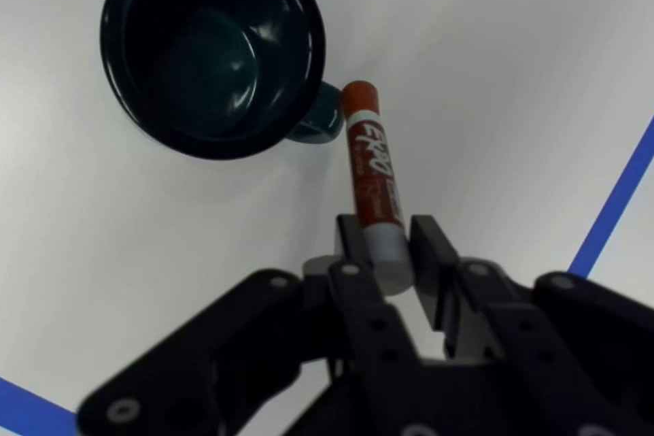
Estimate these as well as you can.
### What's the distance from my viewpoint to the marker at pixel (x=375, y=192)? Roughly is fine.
Somewhere near 0.19 m.

